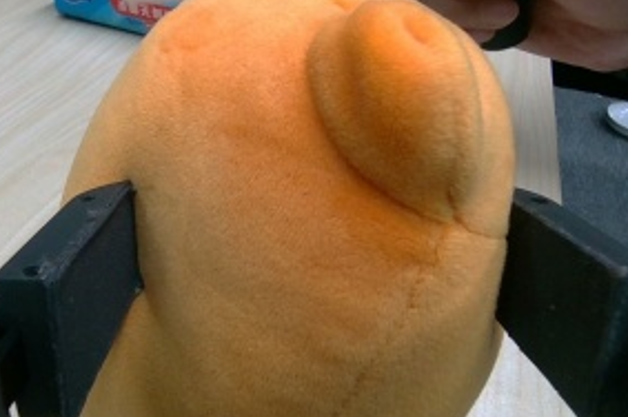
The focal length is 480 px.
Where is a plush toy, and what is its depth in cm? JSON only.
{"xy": [291, 225], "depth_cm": 7.6}
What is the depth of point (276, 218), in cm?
7.6
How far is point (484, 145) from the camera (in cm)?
7.1
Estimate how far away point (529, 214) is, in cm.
8.2
